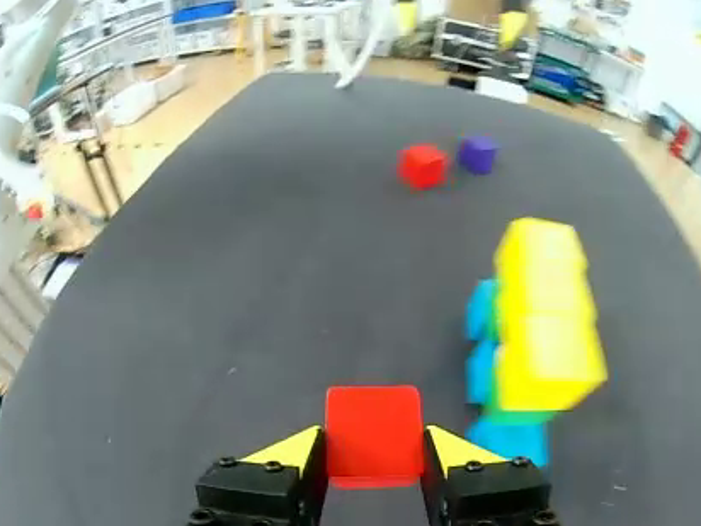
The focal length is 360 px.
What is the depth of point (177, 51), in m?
3.334
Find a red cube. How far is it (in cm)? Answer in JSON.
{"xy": [422, 164], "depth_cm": 31.1}
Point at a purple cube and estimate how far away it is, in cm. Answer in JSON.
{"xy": [475, 150], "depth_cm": 34.6}
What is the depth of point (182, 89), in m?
2.649
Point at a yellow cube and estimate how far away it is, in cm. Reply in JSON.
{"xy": [552, 363], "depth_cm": 12.2}
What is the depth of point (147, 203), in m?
0.285
